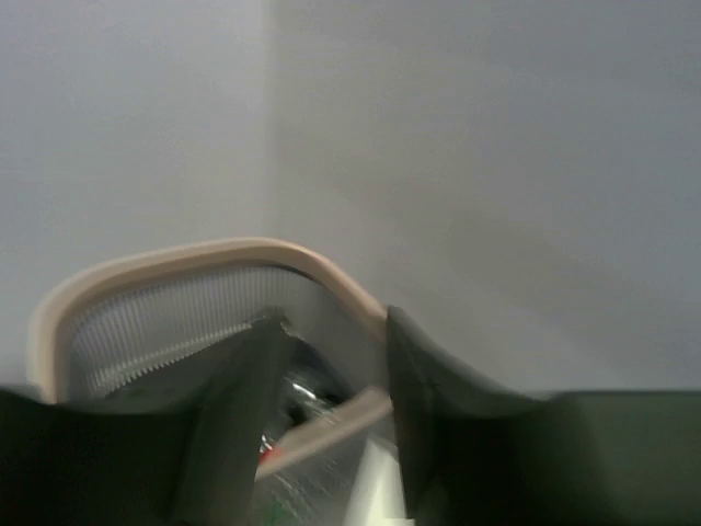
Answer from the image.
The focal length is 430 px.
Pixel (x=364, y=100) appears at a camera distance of 51.2 cm.
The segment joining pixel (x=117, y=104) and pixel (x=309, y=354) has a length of 43.6 cm.
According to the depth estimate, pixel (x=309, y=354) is 49.4 cm from the camera.
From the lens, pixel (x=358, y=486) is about 40.2 cm away.
